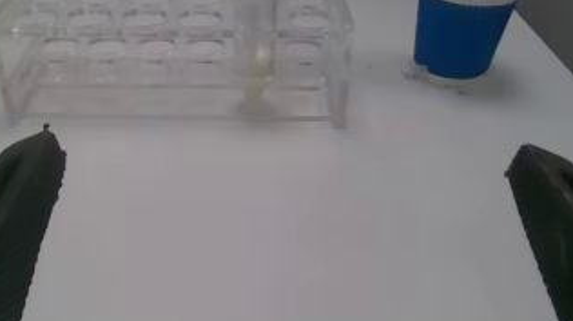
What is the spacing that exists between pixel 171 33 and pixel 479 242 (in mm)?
229

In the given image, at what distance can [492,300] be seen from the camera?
0.996 feet

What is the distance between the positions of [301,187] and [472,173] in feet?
0.36

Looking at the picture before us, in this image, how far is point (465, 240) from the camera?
33.7 centimetres

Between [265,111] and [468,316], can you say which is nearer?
[468,316]

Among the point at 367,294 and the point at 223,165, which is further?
the point at 223,165

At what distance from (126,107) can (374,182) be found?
18.3 cm

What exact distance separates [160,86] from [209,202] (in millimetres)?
118

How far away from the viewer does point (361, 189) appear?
0.37 metres

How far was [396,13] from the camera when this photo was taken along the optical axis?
1.902 feet

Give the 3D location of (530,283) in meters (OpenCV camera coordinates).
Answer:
(0.126, 0.064, 0.314)

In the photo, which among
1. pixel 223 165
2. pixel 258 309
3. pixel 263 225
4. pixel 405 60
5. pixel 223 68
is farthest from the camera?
pixel 405 60

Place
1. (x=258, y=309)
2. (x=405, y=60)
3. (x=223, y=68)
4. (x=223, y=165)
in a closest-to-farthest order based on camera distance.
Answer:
1. (x=258, y=309)
2. (x=223, y=165)
3. (x=223, y=68)
4. (x=405, y=60)

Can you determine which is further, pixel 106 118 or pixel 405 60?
pixel 405 60

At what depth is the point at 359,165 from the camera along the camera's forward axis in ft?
1.26

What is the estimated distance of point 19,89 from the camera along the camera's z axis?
1.328 feet

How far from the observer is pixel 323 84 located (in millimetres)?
431

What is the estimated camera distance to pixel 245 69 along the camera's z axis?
0.40 m

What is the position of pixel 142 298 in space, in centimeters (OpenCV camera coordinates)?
(-7.3, 7.0, 29.1)

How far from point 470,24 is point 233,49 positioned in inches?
6.79

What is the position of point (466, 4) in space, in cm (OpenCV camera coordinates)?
(12.5, -10.9, 42.7)

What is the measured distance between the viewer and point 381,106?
44.5cm

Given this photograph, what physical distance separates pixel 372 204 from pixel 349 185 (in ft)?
0.07
